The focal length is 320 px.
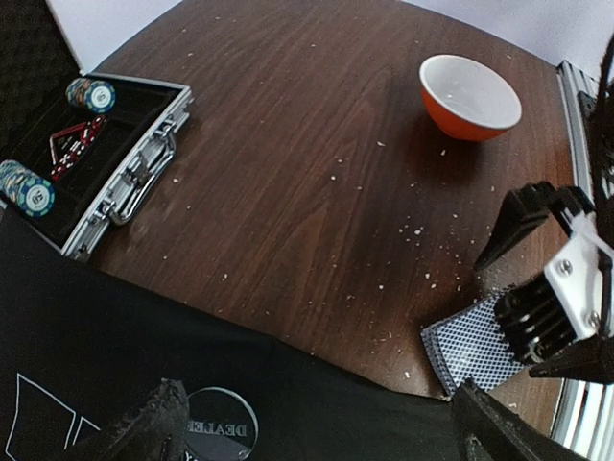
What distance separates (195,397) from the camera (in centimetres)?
20.1

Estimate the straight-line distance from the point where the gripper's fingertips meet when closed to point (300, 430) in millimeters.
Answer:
134

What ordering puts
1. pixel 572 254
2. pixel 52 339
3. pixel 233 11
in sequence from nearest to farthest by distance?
pixel 572 254
pixel 52 339
pixel 233 11

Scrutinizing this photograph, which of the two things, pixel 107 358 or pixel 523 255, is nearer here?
pixel 107 358

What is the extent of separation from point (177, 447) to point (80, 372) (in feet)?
0.628

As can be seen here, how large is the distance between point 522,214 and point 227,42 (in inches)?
16.78

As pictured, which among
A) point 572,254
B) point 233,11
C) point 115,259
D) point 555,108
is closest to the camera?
point 572,254

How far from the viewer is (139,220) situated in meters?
0.269

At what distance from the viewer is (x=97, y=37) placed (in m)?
0.353

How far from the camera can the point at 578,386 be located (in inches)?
8.44

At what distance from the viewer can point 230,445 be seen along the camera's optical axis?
7.44 inches

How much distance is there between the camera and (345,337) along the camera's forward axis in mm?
235

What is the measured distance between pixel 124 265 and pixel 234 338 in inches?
5.00

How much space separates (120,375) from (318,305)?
16.7 centimetres

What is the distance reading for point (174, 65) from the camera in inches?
14.43

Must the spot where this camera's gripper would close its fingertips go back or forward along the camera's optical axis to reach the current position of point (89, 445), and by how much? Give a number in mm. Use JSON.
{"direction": "back", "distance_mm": 41}

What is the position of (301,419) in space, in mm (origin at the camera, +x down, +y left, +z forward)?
(125, 10, 203)

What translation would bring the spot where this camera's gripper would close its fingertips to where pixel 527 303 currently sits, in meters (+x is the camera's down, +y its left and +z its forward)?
(-0.026, -0.085, 0.017)

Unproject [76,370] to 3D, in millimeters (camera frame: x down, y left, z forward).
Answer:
(105, 195, 198)

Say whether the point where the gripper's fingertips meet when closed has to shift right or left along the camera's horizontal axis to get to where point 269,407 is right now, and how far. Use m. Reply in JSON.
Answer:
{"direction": "left", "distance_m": 0.034}

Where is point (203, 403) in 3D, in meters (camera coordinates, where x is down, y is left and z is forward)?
(0.115, 0.079, 0.199)

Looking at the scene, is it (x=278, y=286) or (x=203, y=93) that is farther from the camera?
(x=203, y=93)

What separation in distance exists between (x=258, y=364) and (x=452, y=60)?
0.360 metres

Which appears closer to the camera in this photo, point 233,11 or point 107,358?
point 107,358

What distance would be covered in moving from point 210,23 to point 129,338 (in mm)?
469

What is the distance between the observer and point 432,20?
444 mm

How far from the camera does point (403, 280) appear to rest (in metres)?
0.255
